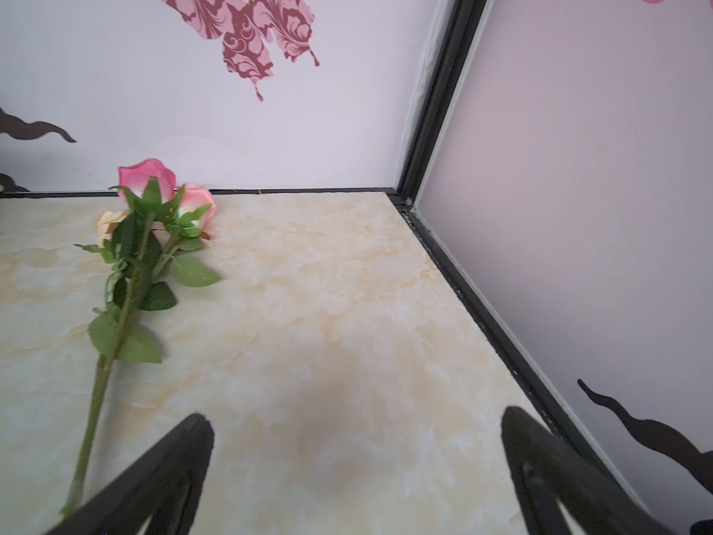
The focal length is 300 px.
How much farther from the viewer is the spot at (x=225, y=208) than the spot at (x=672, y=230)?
17.4 cm
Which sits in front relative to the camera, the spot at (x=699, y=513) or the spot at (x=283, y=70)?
the spot at (x=699, y=513)
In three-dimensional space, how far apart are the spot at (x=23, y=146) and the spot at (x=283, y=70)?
33.1 cm
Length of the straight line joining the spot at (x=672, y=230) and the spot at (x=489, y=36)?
30.5 cm
